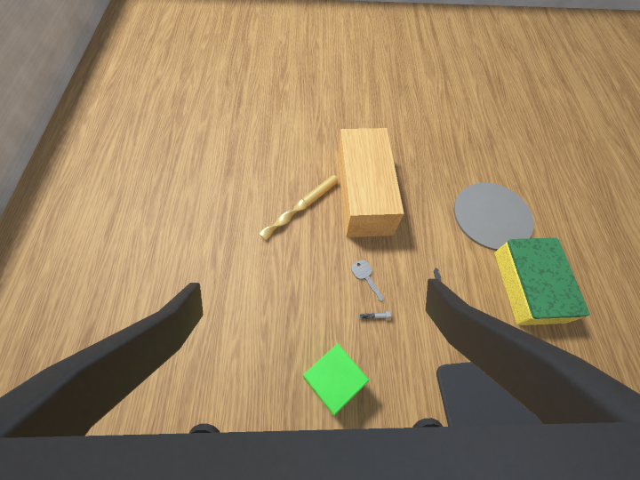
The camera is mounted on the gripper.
In this image, is the spot at [349, 340] over 70 centimeters away from the camera?
no
Along the viewing direction, how far away is the sponge at [540, 282]? In centimeters, please. No need to be exact. Reply in plain English.
From where the picture was taken, the sponge at [540, 282] is about 34 centimeters away.
Is the key at [365, 274] further away from the camera than the cube at [335, 379]?
yes
Figure out whether the coaster at [492, 215] or the bolt at [384, 315] is nearer the camera. Reply in plain English.
Between the bolt at [384, 315] and the coaster at [492, 215], the one closer to the camera is the bolt.
